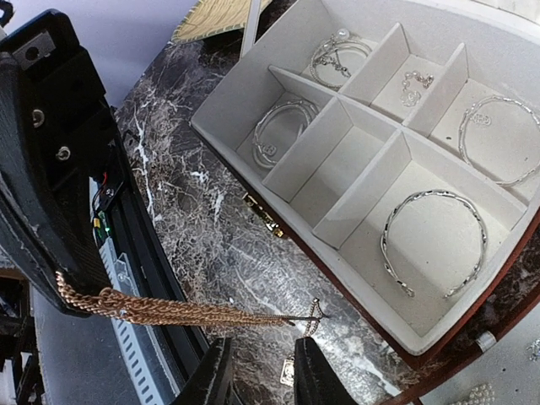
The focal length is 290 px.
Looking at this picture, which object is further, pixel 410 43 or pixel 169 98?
pixel 169 98

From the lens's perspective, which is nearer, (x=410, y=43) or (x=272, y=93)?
(x=410, y=43)

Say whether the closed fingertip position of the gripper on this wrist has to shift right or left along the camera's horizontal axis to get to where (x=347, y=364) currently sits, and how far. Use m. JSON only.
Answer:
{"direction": "right", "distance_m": 0.053}

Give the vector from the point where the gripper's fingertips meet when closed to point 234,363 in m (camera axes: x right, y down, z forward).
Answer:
(-0.022, 0.072, 0.107)

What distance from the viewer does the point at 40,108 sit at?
0.076 metres

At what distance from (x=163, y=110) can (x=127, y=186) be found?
12.5cm

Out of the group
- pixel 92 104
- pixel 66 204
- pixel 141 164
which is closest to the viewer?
pixel 66 204

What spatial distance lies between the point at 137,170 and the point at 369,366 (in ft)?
1.206

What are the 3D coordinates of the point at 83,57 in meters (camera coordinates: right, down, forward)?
(-0.073, -0.060, 0.093)

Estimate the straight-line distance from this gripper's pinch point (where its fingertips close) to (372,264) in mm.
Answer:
99

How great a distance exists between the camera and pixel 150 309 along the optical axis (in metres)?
0.072

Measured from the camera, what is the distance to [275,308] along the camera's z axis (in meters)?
0.198

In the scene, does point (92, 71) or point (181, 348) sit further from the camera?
point (181, 348)

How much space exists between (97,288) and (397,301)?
15.1 centimetres

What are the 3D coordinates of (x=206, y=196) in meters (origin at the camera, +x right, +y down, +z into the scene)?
(-0.054, -0.007, 0.278)

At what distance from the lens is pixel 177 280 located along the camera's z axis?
0.264 meters

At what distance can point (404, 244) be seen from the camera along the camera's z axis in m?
0.157

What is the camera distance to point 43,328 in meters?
0.457

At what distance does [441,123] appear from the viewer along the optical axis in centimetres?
16.4

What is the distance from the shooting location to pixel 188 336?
234 millimetres

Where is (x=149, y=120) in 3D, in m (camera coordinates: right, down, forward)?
(-0.176, -0.130, 0.418)

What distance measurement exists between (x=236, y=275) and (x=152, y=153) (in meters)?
0.233

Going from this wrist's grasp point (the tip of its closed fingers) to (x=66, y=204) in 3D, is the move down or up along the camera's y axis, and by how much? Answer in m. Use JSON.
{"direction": "up", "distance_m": 0.051}

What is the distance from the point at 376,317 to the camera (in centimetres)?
10.3

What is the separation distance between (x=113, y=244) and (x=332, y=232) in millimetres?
314

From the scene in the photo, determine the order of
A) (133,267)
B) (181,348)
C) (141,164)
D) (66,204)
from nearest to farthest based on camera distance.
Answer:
(66,204), (181,348), (133,267), (141,164)

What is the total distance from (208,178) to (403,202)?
7.35 inches
